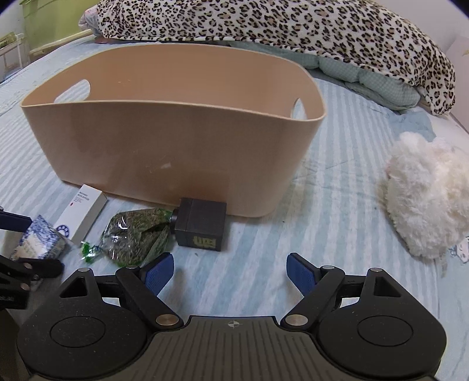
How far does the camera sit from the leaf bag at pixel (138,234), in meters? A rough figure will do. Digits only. 0.16
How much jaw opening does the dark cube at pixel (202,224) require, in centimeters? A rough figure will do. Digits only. 4
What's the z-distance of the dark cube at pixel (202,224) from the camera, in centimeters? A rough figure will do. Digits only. 17
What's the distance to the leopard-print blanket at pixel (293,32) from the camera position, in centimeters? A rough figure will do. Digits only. 47
